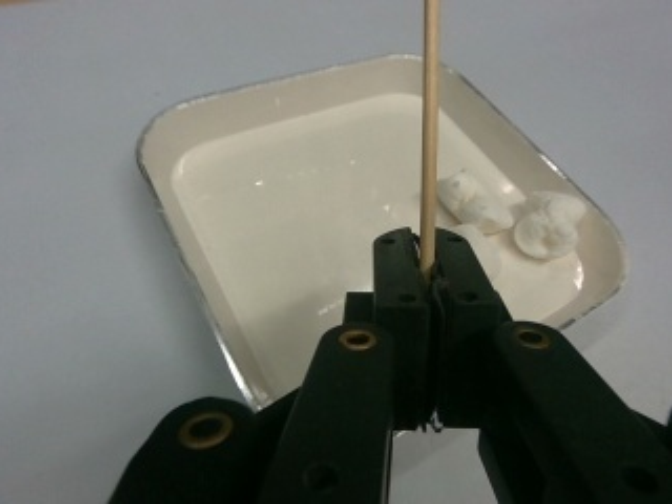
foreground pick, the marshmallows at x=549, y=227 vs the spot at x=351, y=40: marshmallows at x=549, y=227
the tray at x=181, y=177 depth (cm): 19
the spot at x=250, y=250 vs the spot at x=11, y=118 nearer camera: spot at x=250, y=250
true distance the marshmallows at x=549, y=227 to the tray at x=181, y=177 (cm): 15
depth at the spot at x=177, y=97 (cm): 22
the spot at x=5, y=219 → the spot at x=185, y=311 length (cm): 8
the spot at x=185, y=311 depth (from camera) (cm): 16
